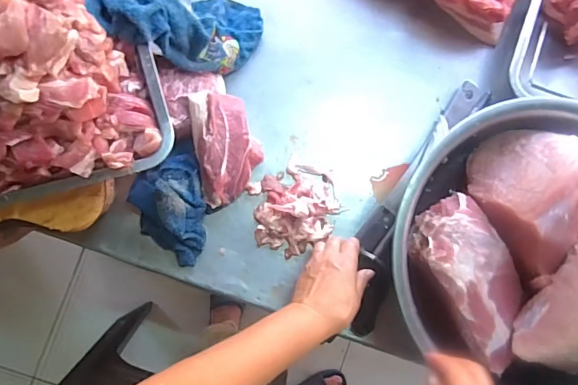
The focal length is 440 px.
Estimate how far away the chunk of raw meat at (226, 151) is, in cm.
58.1
